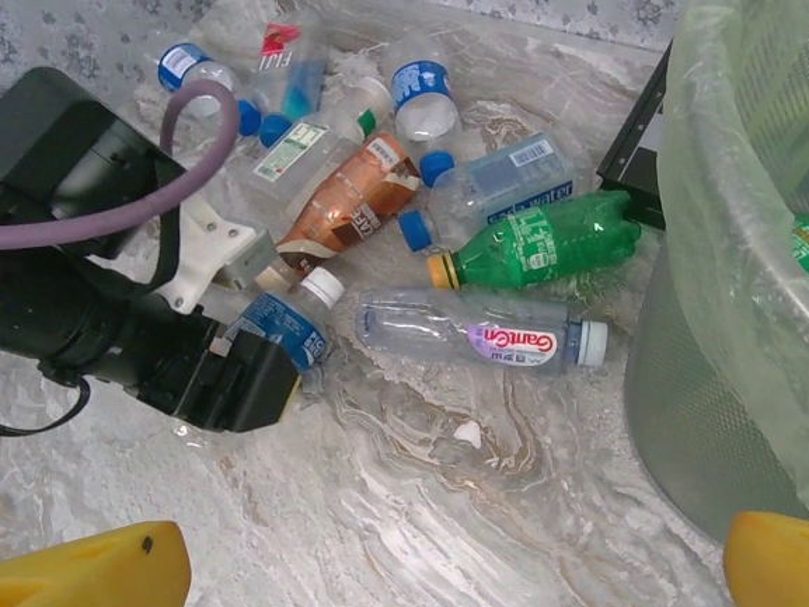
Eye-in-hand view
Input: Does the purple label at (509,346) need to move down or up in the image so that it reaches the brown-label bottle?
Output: Up
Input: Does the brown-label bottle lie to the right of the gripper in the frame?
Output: No
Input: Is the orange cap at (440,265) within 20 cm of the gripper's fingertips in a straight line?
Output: No
